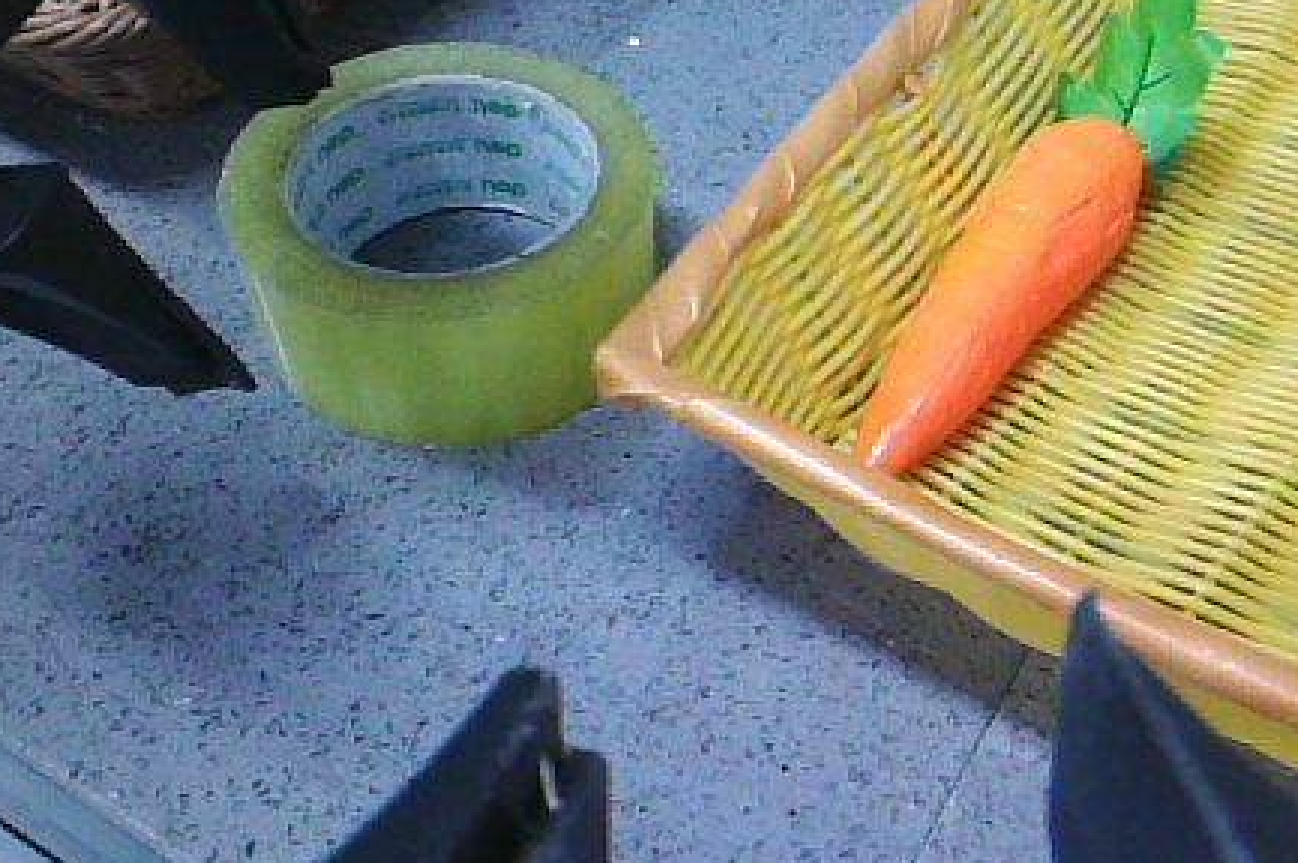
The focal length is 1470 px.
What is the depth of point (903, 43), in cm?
40.7
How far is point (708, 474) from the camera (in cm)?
38.4
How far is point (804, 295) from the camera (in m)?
0.360
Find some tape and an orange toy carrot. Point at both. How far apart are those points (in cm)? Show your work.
Tape: pixel (463, 355), depth ≈ 36.2 cm
Orange toy carrot: pixel (1050, 220), depth ≈ 38.9 cm
Gap across the image ≈ 15.3 cm
Depth gap = 38.9 - 36.2 = 2.7 cm
Total distance = √(gap across the image² + depth gap²) = √(15.3² + 2.7²) = 15.5 cm
